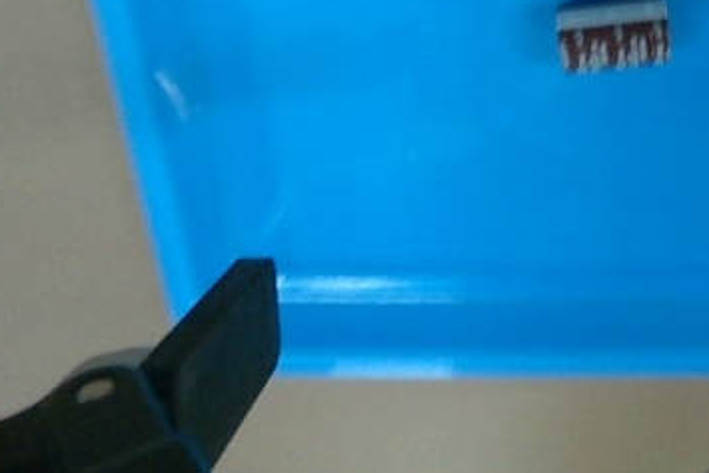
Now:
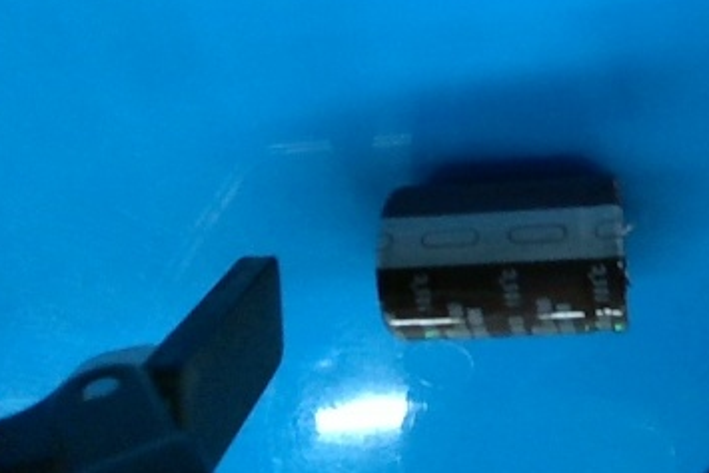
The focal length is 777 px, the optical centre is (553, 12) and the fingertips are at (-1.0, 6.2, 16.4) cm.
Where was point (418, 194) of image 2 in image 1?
[574, 0]
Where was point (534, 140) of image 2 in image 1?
out of view
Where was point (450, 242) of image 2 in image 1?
[590, 16]
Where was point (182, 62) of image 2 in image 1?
out of view
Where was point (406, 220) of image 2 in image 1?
[568, 11]
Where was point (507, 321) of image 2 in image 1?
[617, 53]
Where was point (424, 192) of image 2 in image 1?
[576, 0]
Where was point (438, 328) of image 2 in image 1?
[585, 58]
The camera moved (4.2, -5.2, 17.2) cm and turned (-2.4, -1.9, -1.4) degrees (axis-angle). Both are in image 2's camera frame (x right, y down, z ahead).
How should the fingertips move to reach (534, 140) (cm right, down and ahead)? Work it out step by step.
Match in image 1: out of view, so can't triangulate
Estimated depth ≈ 16.2 cm
Right of the camera = (x − centre x) × depth / focal length = (534 − 553) × 16.2 / 777 = -0.4 cm
Down from the camera = (y − centre y) × depth / focal length = (140 − 12) × 16.2 / 777 = 2.7 cm
From the fingertips = (right, down, depth) − fingertips = (-0.4, 2.7, 16.2) − (-1.0, 6.2, 16.4) = (0.6, -3.5, -0.2) cm
If I closed now, would that point be between the fingertips? no
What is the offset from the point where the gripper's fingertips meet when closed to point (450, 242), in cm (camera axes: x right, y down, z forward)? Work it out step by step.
Match in image 1: (590, 16)
Lens distortion: small
Without the rotation = (590, 16) rotated by (2.4, 1.9, 1.4) degrees = (616, -15)
Disparity in y = -15 − 242 = -257 px
Pixels from centre = -15 − 12 = -27 px
Depth = (focal length × move down − pixels from centre × move ahead) / disparity = (777 × (-5.2) − (-27) × 17.2) / (-257) = (-4040.4 − (-464.4)) / (-257) = -3576 / (-257) = 13.9 cm
Right of the camera = (x − centre x) × depth / focal length = (450 − 553) × 13.9 / 777 = -1.8 cm
Down from the camera = (y − centre y) × depth / focal length = (242 − 12) × 13.9 / 777 = 4.1 cm
From the fingertips = (right, down, depth) − fingertips = (-1.8, 4.1, 13.9) − (-1.0, 6.2, 16.4) = (-0.8, -2.1, -2.5) cm
If I closed now, would that point be between the fingertips? no
